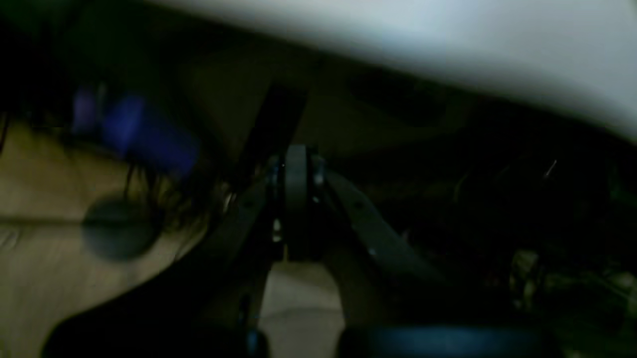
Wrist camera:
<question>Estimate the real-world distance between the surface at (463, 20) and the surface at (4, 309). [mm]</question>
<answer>816 millimetres</answer>
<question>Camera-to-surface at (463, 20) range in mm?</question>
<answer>165 millimetres</answer>
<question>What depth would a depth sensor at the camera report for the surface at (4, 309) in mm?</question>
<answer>489 millimetres</answer>
